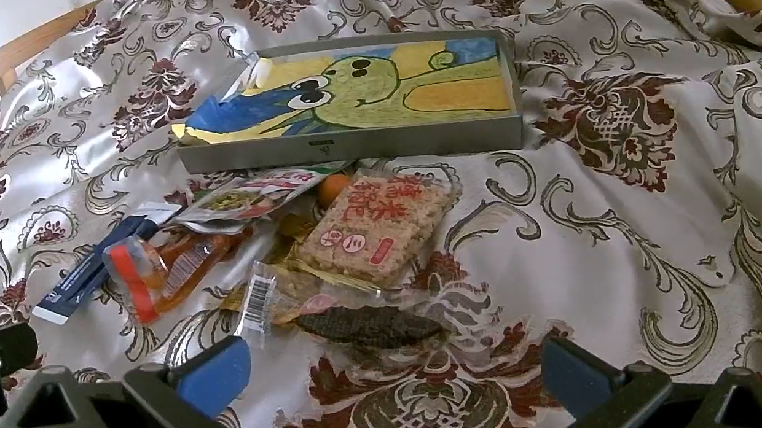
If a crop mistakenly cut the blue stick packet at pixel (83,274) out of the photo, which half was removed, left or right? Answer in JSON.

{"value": "left"}

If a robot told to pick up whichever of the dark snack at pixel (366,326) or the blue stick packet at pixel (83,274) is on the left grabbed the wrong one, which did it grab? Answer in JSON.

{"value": "the dark snack"}

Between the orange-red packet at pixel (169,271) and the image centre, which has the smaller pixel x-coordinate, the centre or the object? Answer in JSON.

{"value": "the object"}

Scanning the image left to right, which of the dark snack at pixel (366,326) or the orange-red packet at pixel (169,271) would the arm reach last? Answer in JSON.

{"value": "the dark snack"}

